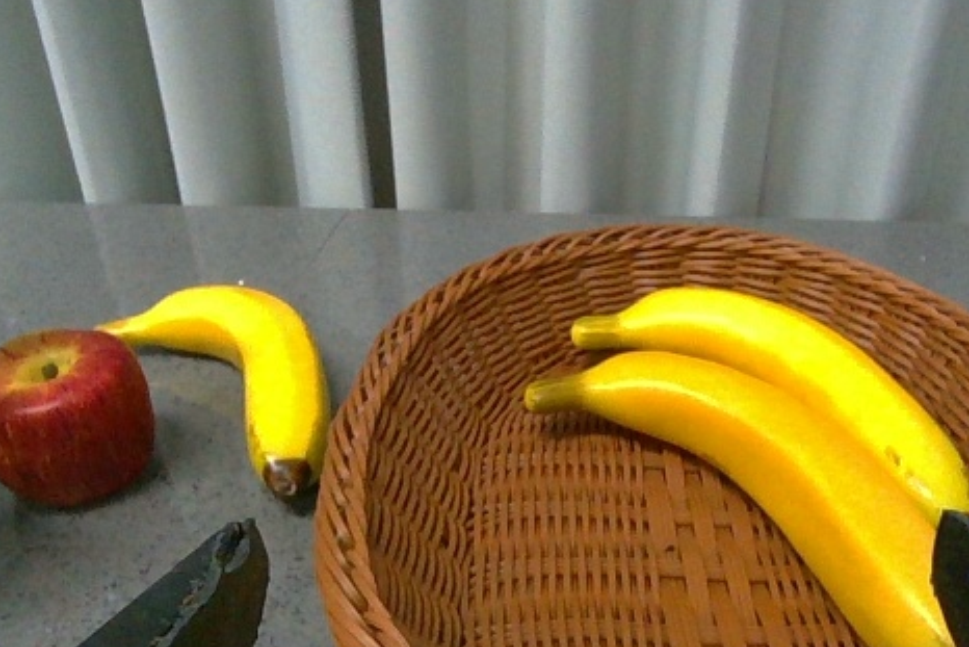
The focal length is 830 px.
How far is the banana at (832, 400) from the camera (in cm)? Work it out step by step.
Real size ~ 16.4 cm
Edge pixels: (635, 302), (966, 467)
Apparent size = sqrt((966 - 635)**2 + (467 - 302)**2) = 370 px
Distance from the camera = focal length * real size / apparent size = 830 * 16.4 / 370 = 36.8 cm
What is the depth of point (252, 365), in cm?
38.1
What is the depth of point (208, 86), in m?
0.612
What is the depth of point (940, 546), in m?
0.103
